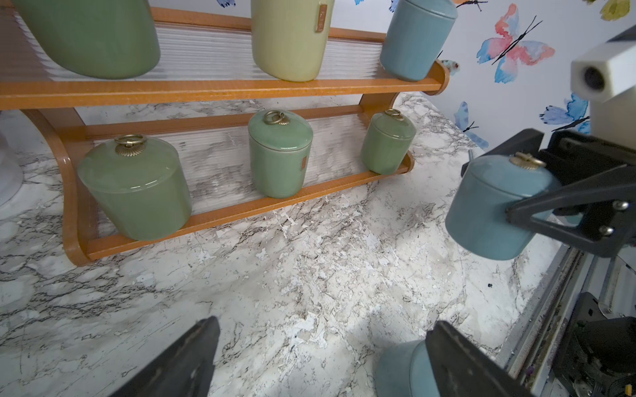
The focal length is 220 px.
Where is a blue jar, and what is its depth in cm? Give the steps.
Position in the image: (422, 21)
Opposite edges: (390, 22), (441, 47)
Apparent size = sqrt((441 - 390)**2 + (47 - 22)**2) = 57 px
Real size ~ 7.1 cm
Distance = focal length * real size / apparent size = 220 * 7.1 / 57 = 27.4 cm
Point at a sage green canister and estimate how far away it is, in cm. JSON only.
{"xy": [129, 171], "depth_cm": 19.2}
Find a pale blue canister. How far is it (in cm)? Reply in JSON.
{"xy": [405, 378], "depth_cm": 19.9}
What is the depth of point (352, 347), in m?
0.26
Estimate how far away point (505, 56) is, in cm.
55.6
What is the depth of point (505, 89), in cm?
57.6
